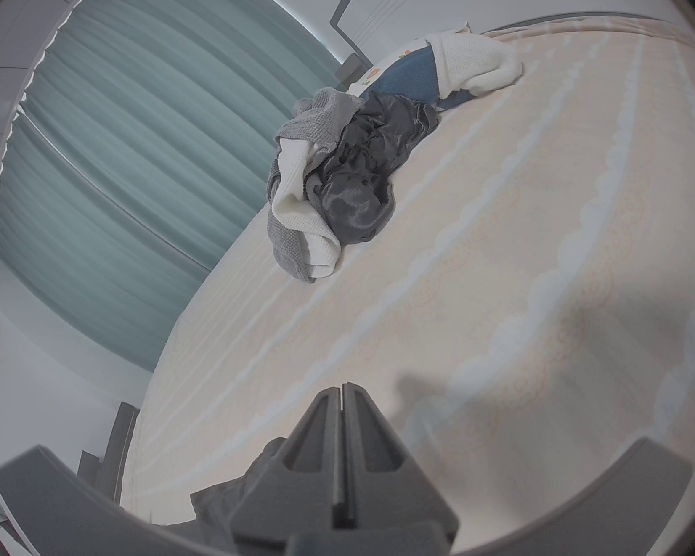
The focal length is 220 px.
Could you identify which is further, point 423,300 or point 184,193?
point 184,193

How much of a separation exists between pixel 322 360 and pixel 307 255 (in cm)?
11.5

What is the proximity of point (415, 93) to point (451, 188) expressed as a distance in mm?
199

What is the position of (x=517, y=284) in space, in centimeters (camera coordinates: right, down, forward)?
(8.9, 0.3, 9.8)

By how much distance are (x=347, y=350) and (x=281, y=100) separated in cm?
156.0

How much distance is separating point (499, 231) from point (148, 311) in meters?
2.31

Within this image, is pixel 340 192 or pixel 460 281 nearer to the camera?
pixel 460 281

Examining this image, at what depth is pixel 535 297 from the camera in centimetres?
8.8

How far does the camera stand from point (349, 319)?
16.9cm

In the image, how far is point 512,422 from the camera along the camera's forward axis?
67 mm

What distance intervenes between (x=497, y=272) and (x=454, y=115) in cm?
26.8

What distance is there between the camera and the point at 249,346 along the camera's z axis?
0.26 metres

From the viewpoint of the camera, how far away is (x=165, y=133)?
94.7 centimetres

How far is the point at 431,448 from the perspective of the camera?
8.2 centimetres

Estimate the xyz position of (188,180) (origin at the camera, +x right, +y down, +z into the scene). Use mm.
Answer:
(-1039, -645, 1152)

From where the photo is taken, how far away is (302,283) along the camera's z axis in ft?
0.84

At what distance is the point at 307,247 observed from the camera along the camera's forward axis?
231mm

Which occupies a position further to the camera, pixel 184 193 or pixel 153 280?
pixel 153 280

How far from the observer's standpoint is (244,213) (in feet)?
4.54

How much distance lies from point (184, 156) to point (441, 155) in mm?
1569

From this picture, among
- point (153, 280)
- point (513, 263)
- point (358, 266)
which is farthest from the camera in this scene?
point (153, 280)

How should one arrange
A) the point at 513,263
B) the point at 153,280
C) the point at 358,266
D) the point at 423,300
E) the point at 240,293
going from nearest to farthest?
the point at 513,263 < the point at 423,300 < the point at 358,266 < the point at 240,293 < the point at 153,280

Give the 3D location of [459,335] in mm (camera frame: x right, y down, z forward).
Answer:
(59, 30, 106)
